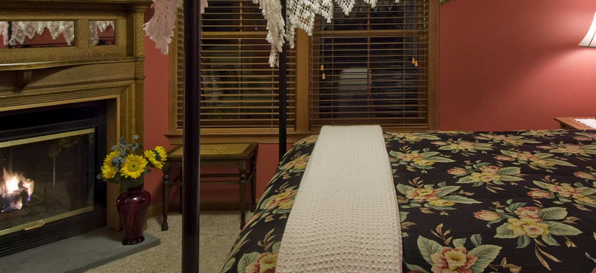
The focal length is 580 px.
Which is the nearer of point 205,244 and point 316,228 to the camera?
point 316,228

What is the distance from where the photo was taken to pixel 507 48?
378cm

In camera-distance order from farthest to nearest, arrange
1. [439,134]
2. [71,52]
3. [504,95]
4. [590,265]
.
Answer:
[504,95] > [71,52] > [439,134] > [590,265]

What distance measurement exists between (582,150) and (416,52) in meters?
1.95

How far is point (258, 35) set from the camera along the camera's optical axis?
13.0 feet

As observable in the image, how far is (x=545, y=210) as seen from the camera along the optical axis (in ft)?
4.54

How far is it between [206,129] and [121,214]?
3.17 feet

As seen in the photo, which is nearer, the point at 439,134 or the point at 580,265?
the point at 580,265

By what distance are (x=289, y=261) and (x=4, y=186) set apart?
2.48 meters

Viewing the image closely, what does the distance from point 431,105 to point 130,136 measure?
1953 mm

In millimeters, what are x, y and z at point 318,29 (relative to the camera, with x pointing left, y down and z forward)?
(-143, -734, 3945)

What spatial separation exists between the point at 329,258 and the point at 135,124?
8.39 feet

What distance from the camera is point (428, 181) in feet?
5.55

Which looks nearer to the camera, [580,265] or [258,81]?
[580,265]

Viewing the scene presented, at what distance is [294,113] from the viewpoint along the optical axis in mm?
4009

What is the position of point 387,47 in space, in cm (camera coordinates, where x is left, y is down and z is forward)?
(-62, -61, 393)

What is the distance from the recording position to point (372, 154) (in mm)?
1991

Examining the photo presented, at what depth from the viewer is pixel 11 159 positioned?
3.18 meters

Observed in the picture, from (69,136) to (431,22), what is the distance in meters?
2.36

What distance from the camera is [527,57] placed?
3.78 m

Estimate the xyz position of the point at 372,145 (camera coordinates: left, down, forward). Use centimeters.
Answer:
(-28, 4, 215)

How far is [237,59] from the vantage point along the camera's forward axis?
4038 millimetres

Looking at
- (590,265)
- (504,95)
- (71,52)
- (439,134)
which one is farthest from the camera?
(504,95)
